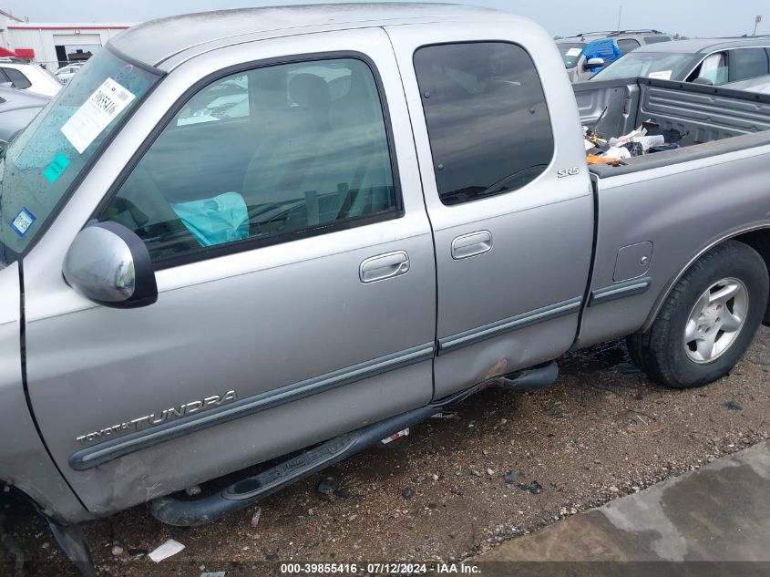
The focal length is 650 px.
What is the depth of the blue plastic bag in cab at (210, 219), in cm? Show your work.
Opposite edges: (180, 222), (247, 207)
Physical size ≈ 22.0 cm
Apparent size = √((247 − 180)² + (222 − 207)²) = 69 px
Depth = focal length × physical size / apparent size = 650 × 22.0 / 69 = 207.2 cm
